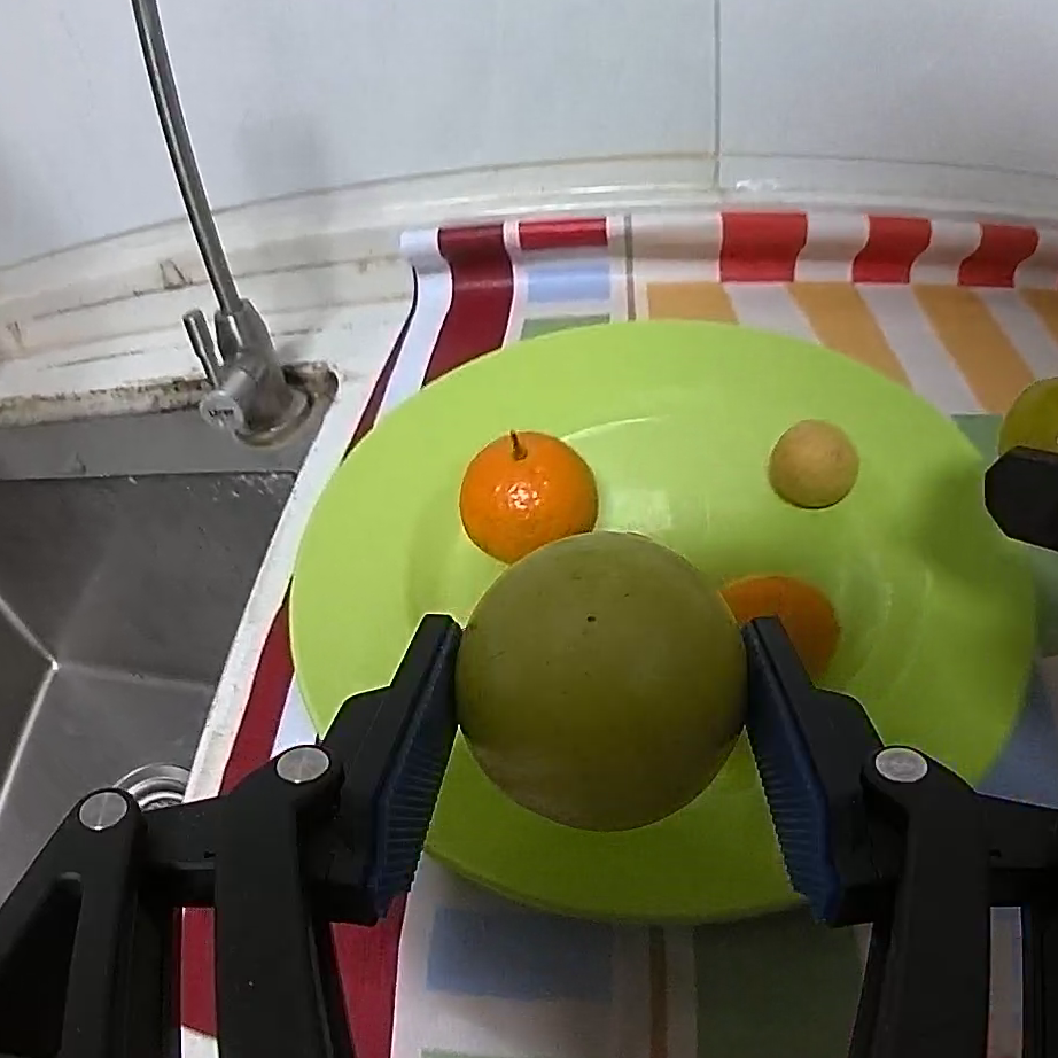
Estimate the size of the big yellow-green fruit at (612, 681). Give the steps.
Physical span ≈ 4.3 cm
Edges: (456, 681), (744, 681)
Apparent span = 744 - 456 = 288 px
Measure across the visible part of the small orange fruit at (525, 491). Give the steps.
Physical span ≈ 3.9 cm
Edges: (462, 518), (586, 466)
Apparent span = √((586 - 462)² + (518 - 466)²) = 134 px
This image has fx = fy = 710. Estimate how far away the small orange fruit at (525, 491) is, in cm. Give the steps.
Distance from the camera = focal length · physical span / apparent span = 710 · 3.9 / 134 = 20.7 cm
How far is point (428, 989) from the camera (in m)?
0.12
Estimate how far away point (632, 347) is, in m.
0.28
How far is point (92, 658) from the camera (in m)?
0.41
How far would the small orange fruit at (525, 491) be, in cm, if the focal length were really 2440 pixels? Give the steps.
Distance from the camera = focal length · physical span / apparent span = 2440 · 3.9 / 134 = 71.0 cm
